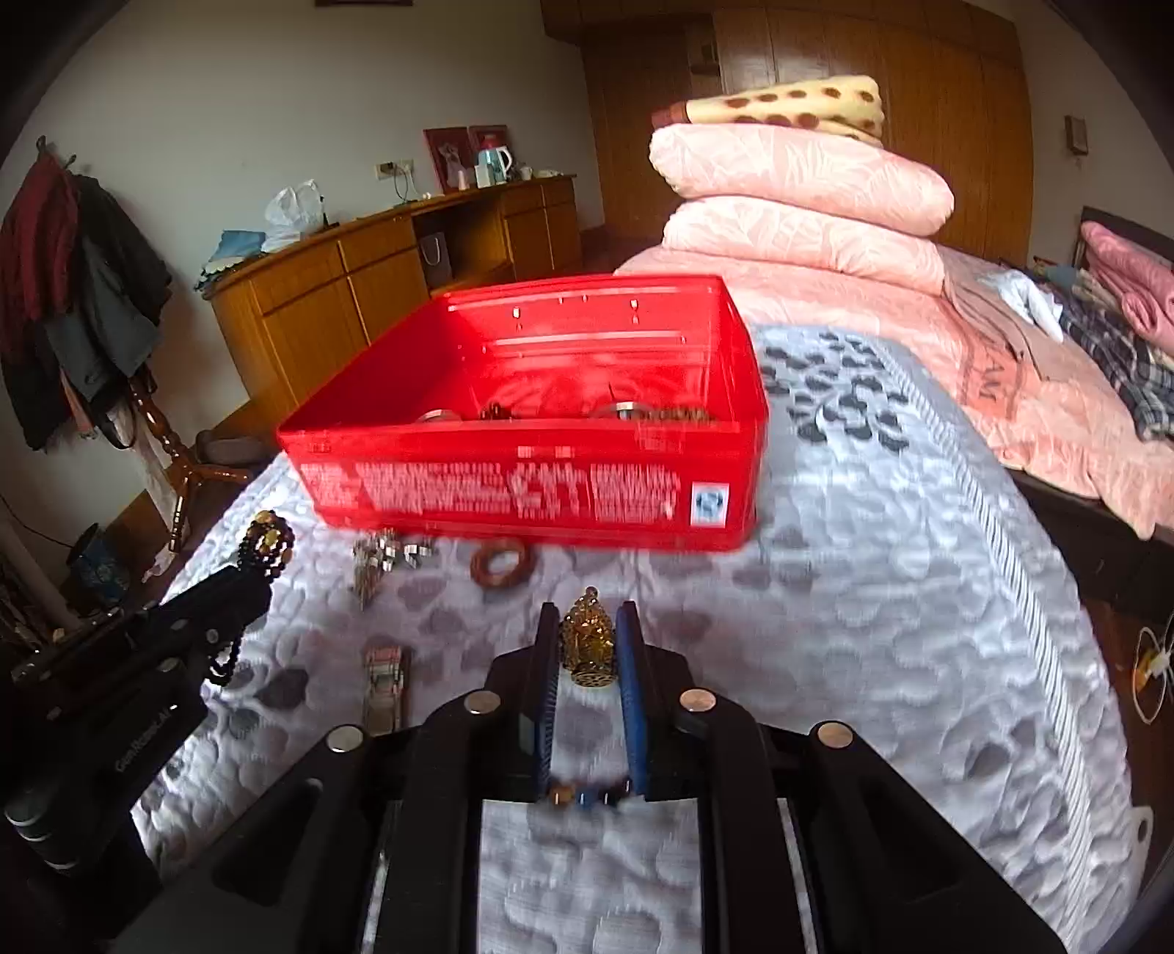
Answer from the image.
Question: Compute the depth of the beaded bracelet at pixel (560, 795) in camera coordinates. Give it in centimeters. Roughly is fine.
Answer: About 13cm.

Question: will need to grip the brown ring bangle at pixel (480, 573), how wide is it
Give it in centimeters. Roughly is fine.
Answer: About 3cm across.

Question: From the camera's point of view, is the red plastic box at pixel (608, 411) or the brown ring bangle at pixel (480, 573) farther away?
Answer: The red plastic box, it's more distant.

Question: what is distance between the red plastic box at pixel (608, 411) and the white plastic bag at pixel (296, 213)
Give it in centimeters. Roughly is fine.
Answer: About 168cm, straight-line.

